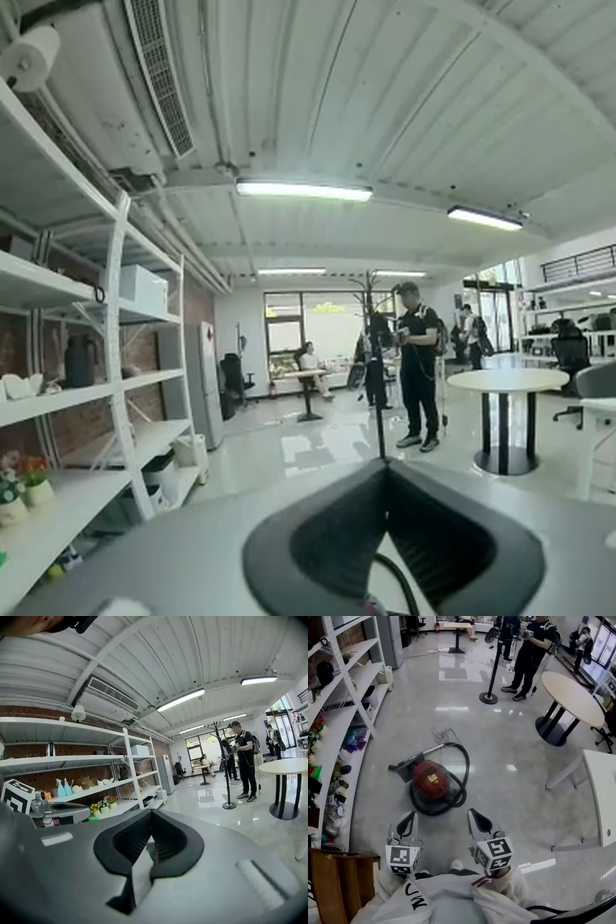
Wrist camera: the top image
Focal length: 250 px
> Quick sanity check: the surface at 246,361 more than 2.8 meters out from the camera? Reply YES or NO.
YES
> Tell me the distance from the viewpoint to the surface at 199,176. Answer in a sentence.
From the viewpoint of this photo, the surface at 199,176 is 2.32 meters away.
> The surface at 401,142 — depth? Answer in a sentence.
The depth of the surface at 401,142 is 1.99 meters.
> Between the surface at 200,299 and the surface at 566,336, which is further from where the shot was taken? Answer in a sentence.
In terms of distance to the camera, between the surface at 566,336 and the surface at 200,299 the larger belongs to the surface at 200,299.
> What distance separates the surface at 238,202 from the camera? Answer in a sentence.
The surface at 238,202 lies at roughly 3.05 meters from the camera.
> how far between the surface at 504,396 and the surface at 238,202
Answer in a sentence.
The surface at 504,396 and the surface at 238,202 sit about 3.34 meters from each other.
> i need the depth for the surface at 504,396
Answer in a sentence.
From the lens, the surface at 504,396 is about 1.27 meters away.
